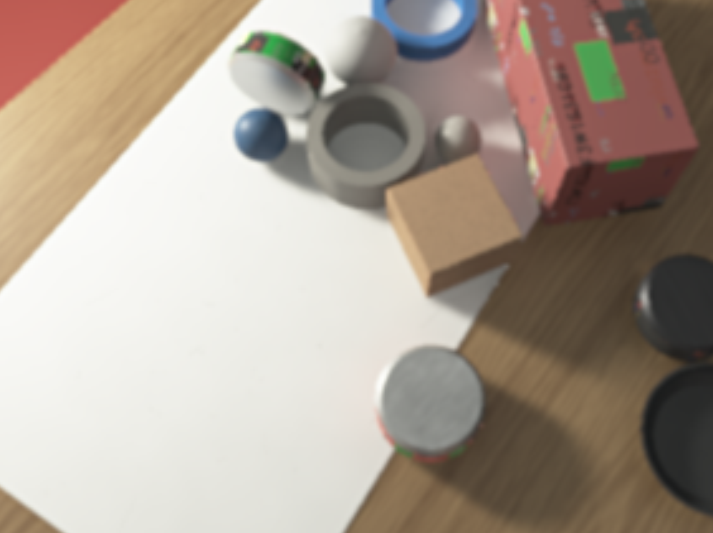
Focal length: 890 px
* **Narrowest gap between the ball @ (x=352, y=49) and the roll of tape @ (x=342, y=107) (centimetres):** 1.0
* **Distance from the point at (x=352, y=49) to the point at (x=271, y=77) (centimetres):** 7.6
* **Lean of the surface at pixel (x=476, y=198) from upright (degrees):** 90
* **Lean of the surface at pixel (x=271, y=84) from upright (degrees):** 0
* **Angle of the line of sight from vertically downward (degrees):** 22
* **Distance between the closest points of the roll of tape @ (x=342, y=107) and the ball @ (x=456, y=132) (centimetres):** 1.0
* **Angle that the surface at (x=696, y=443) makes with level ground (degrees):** 0
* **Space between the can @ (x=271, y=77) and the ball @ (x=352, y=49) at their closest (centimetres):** 0.9
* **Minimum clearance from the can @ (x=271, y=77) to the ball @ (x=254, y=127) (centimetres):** 1.3
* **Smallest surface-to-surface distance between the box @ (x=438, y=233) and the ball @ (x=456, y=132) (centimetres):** 1.4
